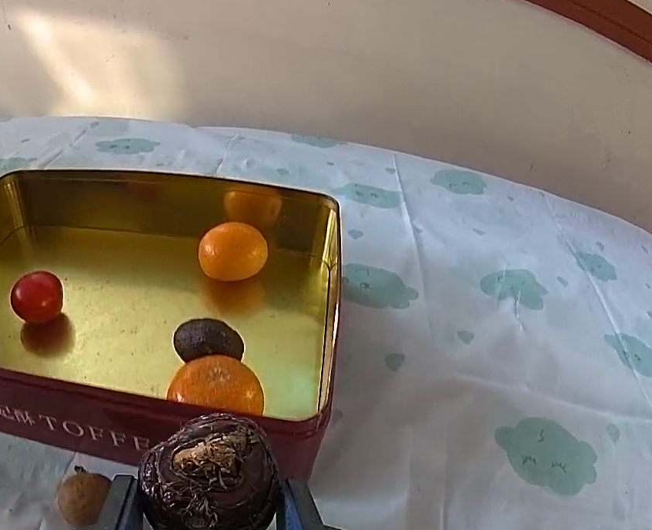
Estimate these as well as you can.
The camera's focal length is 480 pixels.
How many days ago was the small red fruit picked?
Can't tell from the photo.
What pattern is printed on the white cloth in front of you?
It has green clouds, some with sleepy faces, and small hearts.
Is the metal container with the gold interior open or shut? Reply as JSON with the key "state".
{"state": "open"}
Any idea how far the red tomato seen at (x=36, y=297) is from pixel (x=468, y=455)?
about 23.9 cm
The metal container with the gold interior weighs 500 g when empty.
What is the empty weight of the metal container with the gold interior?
500 g
